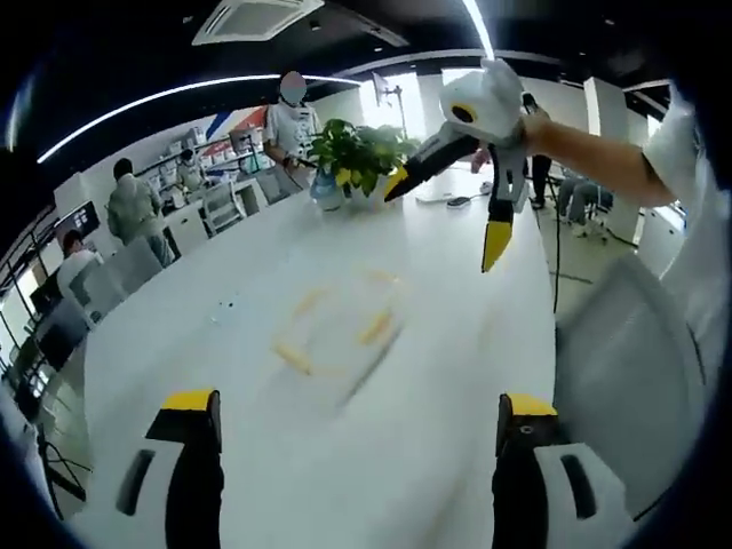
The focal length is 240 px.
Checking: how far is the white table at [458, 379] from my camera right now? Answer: The depth of the white table at [458, 379] is 10.6 inches.
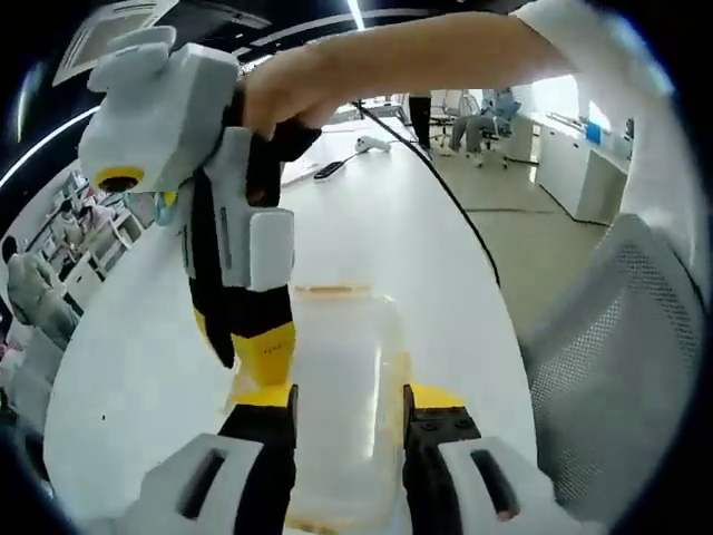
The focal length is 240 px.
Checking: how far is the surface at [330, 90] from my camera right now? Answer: The depth of the surface at [330, 90] is 3.7 inches.
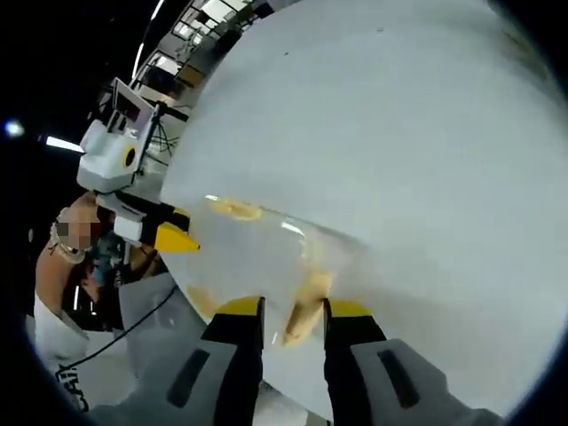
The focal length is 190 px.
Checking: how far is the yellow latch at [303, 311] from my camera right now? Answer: The depth of the yellow latch at [303, 311] is 4.6 inches.
